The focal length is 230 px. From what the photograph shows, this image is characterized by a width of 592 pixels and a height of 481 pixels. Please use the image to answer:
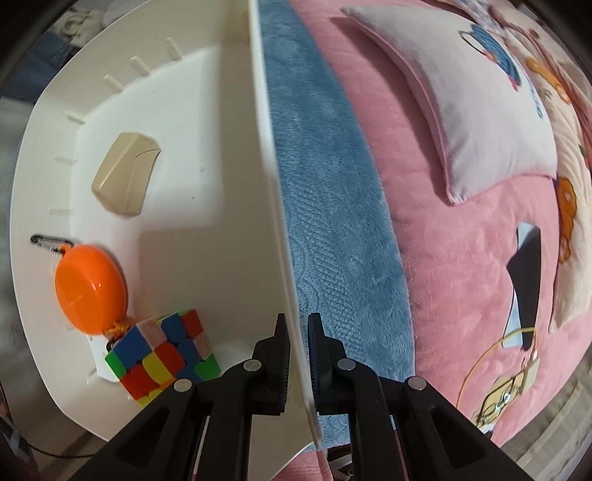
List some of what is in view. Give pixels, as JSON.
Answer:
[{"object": "white bin", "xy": [273, 184]}]

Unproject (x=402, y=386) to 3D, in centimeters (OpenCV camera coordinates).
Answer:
(3.7, 4.5, 6.7)

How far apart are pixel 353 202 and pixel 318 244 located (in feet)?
0.119

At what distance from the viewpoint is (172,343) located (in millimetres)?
119

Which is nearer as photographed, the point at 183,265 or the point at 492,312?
the point at 183,265

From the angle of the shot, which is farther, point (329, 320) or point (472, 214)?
point (472, 214)

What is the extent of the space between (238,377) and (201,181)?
13.1cm

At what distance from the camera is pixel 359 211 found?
144mm

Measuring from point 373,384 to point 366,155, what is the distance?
0.141 meters

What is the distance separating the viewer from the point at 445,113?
20.8 cm

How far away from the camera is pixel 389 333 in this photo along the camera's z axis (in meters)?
0.151

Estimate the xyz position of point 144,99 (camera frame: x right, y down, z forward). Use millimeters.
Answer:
(-146, -152, 136)

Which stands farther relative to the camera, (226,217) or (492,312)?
(492,312)

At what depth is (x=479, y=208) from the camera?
0.280 meters

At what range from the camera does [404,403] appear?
0.061 metres

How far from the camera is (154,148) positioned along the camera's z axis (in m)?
0.132

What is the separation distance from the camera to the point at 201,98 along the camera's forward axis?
136 millimetres

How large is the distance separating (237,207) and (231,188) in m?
0.014
